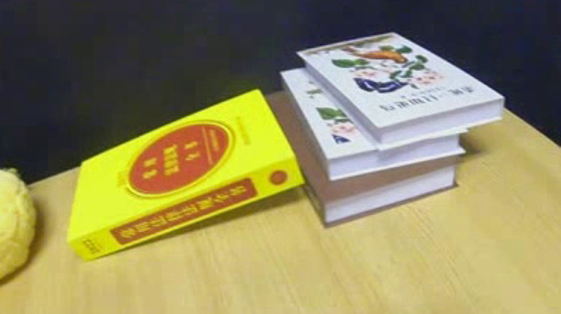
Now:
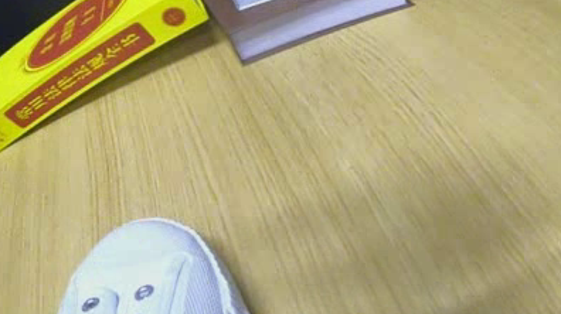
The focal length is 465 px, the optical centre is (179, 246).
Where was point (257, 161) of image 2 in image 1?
out of view
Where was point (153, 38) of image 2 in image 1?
[256, 192]
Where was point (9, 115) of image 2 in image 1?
[113, 232]
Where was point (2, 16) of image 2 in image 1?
[78, 107]
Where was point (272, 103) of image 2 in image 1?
[351, 268]
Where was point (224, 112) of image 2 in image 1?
[312, 269]
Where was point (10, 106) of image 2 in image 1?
[117, 225]
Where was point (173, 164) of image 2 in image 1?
[275, 307]
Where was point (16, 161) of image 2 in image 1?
[114, 275]
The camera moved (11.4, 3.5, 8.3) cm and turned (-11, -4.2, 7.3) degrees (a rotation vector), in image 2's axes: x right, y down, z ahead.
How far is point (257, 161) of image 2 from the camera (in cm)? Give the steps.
Same point in image 1: out of view, so can't triangulate
Depth by eye ~ 26.5 cm
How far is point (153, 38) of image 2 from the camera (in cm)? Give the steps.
Same point in image 1: (256, 192)
Lens distortion: too large to triangulate
Depth by eye ~ 34.3 cm
